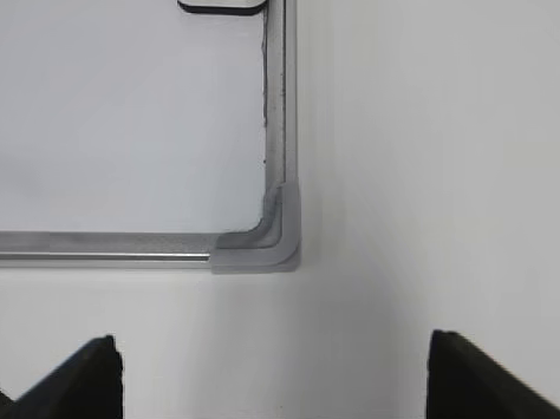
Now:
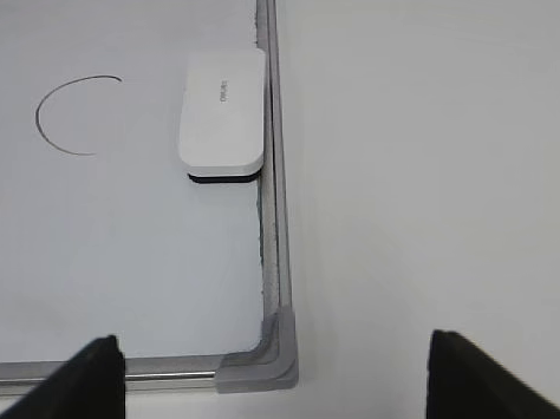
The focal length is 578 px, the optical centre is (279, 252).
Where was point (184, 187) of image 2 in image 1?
[176, 19]
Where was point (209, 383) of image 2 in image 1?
[203, 264]
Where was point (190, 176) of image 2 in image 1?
[181, 4]
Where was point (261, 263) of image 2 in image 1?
[265, 125]
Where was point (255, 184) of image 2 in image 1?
[260, 19]
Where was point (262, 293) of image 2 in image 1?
[265, 162]
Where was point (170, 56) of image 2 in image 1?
out of view
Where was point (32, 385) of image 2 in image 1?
[9, 257]
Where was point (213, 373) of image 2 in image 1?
[207, 255]
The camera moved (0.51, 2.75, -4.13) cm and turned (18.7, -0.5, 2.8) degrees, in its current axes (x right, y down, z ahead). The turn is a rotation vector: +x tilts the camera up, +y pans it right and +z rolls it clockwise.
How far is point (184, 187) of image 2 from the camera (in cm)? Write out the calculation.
In image 1: (176, 19)
Lens distortion: small
With the camera's turn undone = (176, 19) rotated by (-18.7, 0.5, -2.8) degrees = (182, 224)
Shift in y = 224 − 187 = 37 px
Pixels from centre = 224 − 252 = -28 px
Depth = (focal length × move down − pixels from centre × move ahead) ÷ shift = (578 × 2.75 − (-28) × (-4.13)) ÷ 37 = (1589.5 − 115.64) ÷ 37 = 1473.86 ÷ 37 = 39.8 cm
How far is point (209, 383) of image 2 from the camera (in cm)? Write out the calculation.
In image 1: (203, 264)
Lens distortion: small
With the camera's turn undone = (203, 264) rotated by (-18.7, 0.5, -2.8) degrees = (209, 465)
Shift in y = 465 − 383 = 82 px
Pixels from centre = 465 − 252 = 213 px
Depth = (focal length × move down − pixels from centre × move ahead) ÷ shift = (578 × 2.75 − 213 × (-4.13)) ÷ 82 = (1589.5 − (-879.69)) ÷ 82 = 2469.19 ÷ 82 = 30.1 cm
